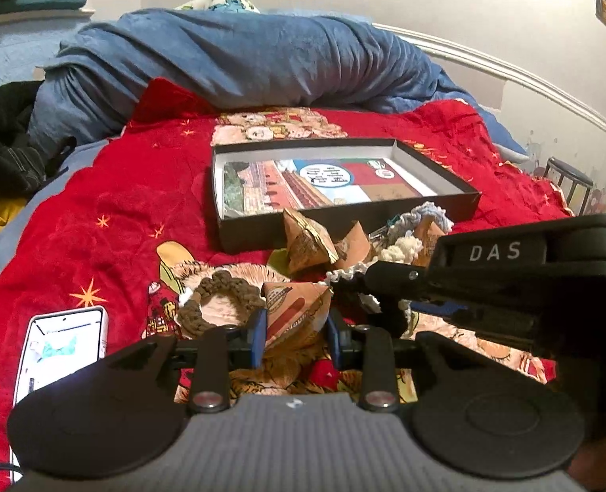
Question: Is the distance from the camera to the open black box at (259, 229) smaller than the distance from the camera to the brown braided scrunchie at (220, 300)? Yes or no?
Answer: no

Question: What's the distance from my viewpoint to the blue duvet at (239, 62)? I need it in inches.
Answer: That's 24 in.

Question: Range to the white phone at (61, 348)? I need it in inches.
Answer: Estimated at 6 in.

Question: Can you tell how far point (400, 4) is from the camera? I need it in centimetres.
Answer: Roughly 93 cm from the viewpoint.

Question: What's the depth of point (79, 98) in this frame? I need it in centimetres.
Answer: Point (79, 98) sits about 46 cm away.

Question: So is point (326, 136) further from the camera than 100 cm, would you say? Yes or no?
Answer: no

